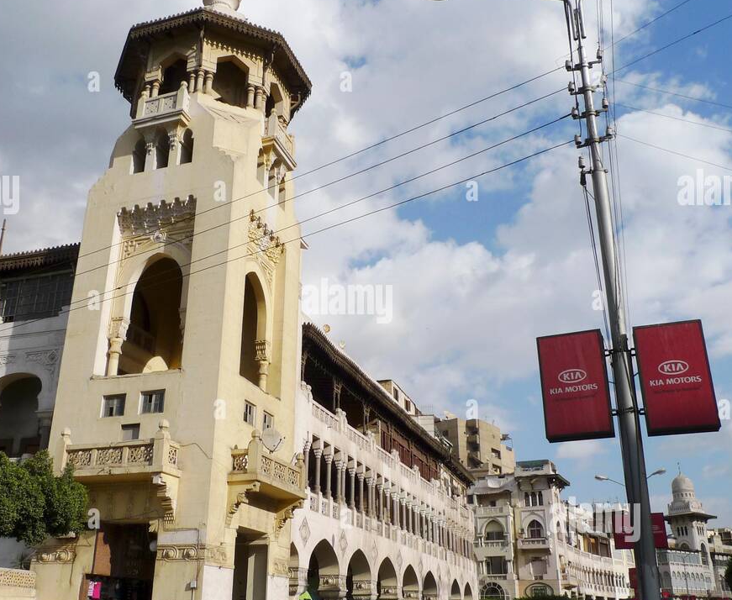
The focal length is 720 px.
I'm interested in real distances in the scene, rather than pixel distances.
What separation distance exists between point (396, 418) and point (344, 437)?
9.32 metres

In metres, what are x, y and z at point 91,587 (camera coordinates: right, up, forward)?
(-8.85, -9.27, 22.64)

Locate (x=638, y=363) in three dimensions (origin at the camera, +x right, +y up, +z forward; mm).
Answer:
(3769, -888, 10116)

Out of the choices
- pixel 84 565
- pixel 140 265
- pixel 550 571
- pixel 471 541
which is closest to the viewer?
pixel 84 565

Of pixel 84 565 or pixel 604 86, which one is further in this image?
pixel 84 565

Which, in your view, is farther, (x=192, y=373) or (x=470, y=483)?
(x=470, y=483)

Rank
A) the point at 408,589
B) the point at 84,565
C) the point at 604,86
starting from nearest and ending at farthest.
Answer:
the point at 604,86
the point at 84,565
the point at 408,589

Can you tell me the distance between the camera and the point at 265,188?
97.8ft

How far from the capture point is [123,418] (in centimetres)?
2412

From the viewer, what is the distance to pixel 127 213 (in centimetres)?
2819

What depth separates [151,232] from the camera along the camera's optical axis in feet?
91.0

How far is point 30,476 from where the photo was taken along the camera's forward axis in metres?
20.8

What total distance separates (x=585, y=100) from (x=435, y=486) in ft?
146

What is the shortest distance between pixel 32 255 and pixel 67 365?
606cm

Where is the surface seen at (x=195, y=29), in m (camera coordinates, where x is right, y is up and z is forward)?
(-7.13, 11.24, 30.74)

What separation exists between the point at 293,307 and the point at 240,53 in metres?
11.1

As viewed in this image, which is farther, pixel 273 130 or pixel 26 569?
pixel 273 130

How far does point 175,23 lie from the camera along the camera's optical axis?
99.3 ft

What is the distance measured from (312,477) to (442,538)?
77.9 ft

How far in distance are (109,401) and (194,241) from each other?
645 centimetres

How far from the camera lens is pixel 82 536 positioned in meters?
23.0

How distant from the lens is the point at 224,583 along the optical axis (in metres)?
22.3

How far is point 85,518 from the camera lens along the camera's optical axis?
22171mm
